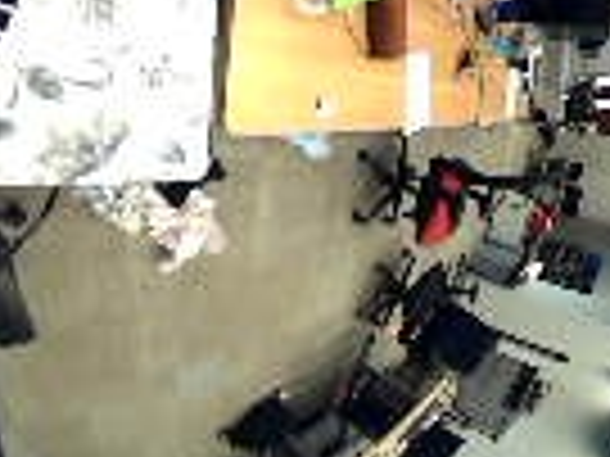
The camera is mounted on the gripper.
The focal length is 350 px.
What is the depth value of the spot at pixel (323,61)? about 0.661 m
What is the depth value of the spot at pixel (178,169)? about 0.482 m
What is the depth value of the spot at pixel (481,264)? about 5.546 m
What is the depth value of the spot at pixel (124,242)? about 1.638 m
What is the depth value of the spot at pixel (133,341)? about 1.944 m
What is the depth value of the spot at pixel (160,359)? about 2.148 m
